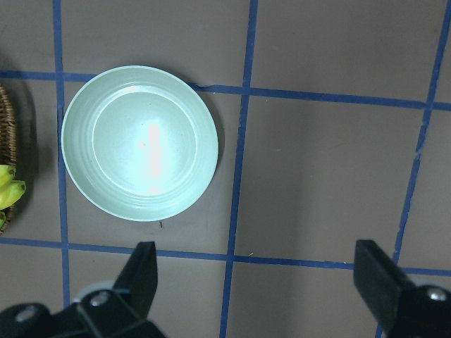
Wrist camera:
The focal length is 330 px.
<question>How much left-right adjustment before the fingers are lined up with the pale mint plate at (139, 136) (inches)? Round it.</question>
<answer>Approximately 5 inches to the left.</answer>
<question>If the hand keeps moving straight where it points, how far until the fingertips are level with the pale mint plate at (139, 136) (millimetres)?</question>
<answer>281 millimetres more.</answer>
